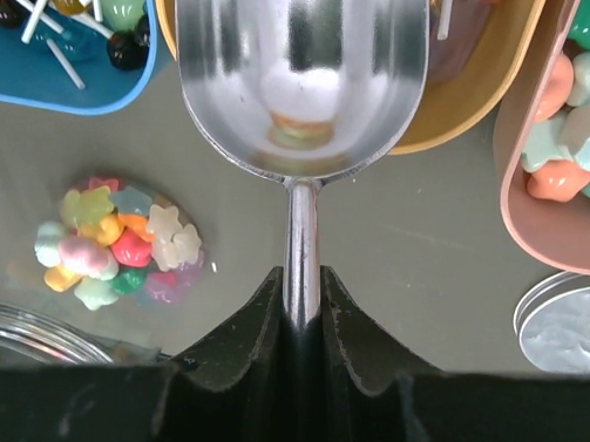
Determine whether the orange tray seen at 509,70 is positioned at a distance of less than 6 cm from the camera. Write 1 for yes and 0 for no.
0
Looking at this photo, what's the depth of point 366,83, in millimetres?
107 mm from the camera.
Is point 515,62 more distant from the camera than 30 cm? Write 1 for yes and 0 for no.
0
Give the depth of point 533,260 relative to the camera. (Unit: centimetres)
21.5 cm, roughly.
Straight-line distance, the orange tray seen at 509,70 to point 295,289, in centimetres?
It's about 8.4 cm.
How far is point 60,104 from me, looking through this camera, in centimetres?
Point 60,104 sits about 16.2 cm away.
